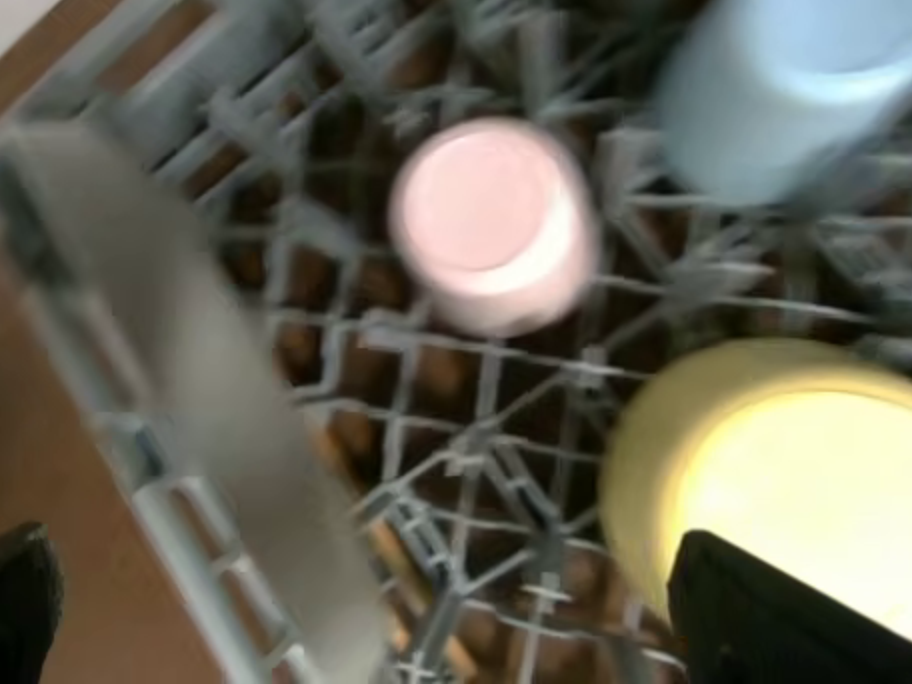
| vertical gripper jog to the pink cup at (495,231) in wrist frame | up 0.5 inches |
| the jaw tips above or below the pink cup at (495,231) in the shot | below |
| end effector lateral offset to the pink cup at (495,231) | right 1.6 inches |
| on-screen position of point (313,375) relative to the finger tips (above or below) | above |
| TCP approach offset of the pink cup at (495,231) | 5.1 inches |
